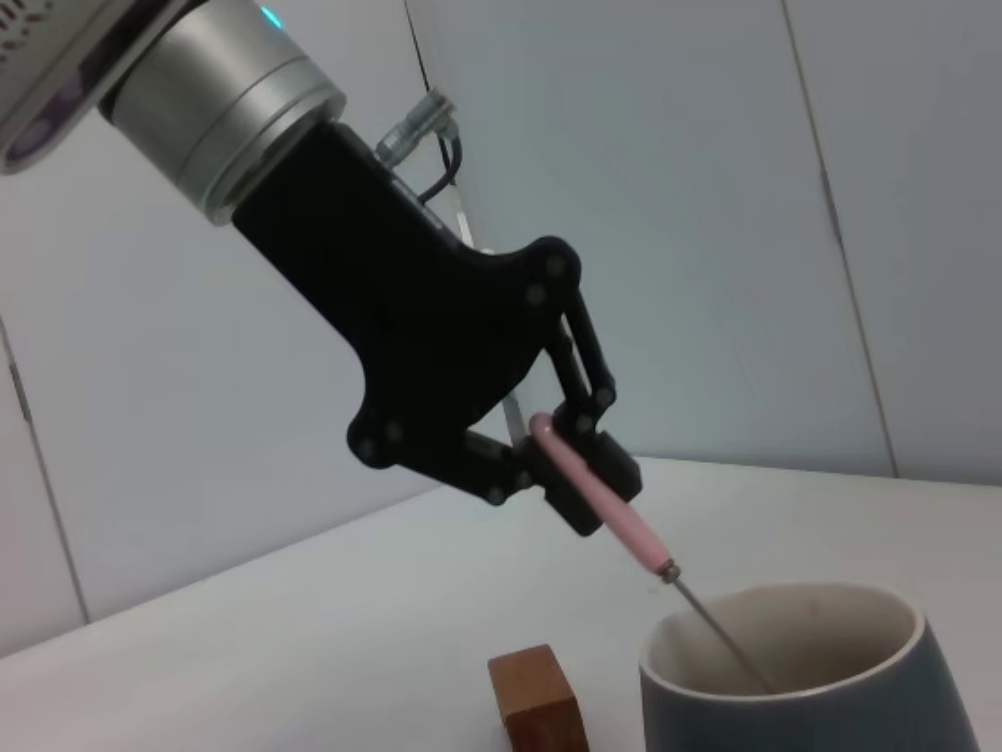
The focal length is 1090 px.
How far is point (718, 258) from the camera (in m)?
0.809
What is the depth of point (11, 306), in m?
0.869
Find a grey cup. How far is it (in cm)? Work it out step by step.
Location: (853, 707)
Edge pixels: (641, 667), (947, 667)
Span in pixels = 947 − 641 = 306 px
Physical span ≈ 7.4 cm
Distance = focal length × physical span / span in pixels = 1090 × 7.4 / 306 = 26.4 cm
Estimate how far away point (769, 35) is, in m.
0.722
